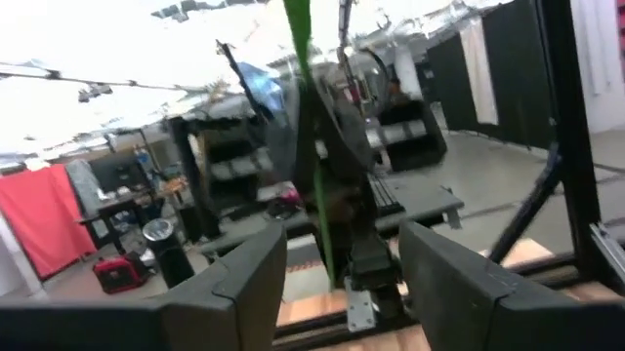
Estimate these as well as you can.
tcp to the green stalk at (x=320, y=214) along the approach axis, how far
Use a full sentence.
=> The gripper's remaining advance to be level with the green stalk at (x=320, y=214) is 0.160 m.
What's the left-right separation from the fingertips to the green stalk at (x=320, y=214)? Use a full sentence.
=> With respect to the gripper tips, the lateral displacement of the green stalk at (x=320, y=214) is 0.006 m left.
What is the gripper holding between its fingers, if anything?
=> Nothing that can be clearly seen
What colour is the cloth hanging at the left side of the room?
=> Red
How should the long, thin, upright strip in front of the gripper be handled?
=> Grip it gently and move it slowly, since it looks thin and could bend or snap.
